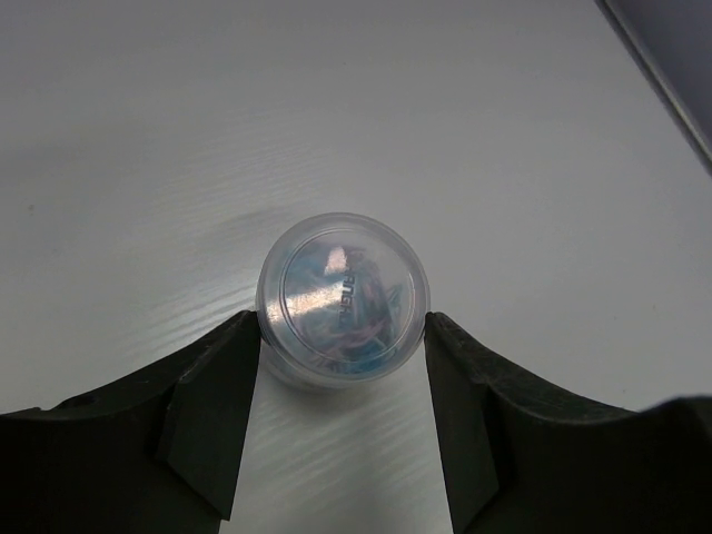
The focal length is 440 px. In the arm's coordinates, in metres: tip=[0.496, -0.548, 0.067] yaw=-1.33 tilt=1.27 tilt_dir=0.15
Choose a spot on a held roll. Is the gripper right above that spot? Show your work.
Held roll: pixel (343, 298)
Spot straight below the gripper: (342, 320)
Offset right in the image ≈ -0.003 m
Offset up in the image ≈ 0.004 m
Image right, in the arm's axes = (cos(yaw), sin(yaw)) = (cos(-1.33), sin(-1.33)) = (0.238, -0.971)
Image up, in the arm's axes = (-sin(yaw), cos(yaw)) = (0.971, 0.238)
Move = offset right · image right + offset up · image up = -0.003 · (0.238, -0.971) + 0.004 · (0.971, 0.238) = (0.003, 0.004) m
Target = tip + move = (0.496, -0.548) + (0.003, 0.004) = (0.499, -0.544) m
Distance to move = √(0.003² + 0.004²) = 0.005 m
Lined up (within 0.02 m)? 0.005 < 0.02, so yes
